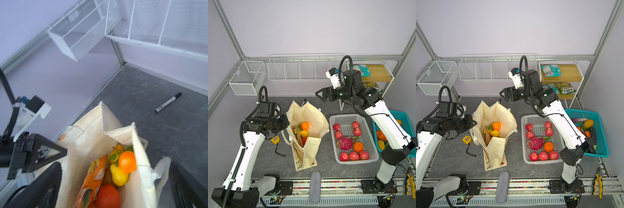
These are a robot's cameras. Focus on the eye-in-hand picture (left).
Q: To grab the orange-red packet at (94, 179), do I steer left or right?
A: Left.
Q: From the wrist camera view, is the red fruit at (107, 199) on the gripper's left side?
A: Yes.
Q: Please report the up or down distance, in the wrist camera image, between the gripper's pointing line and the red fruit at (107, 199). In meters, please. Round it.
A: Down 0.32 m.
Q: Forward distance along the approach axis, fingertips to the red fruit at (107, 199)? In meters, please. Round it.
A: 0.14 m.
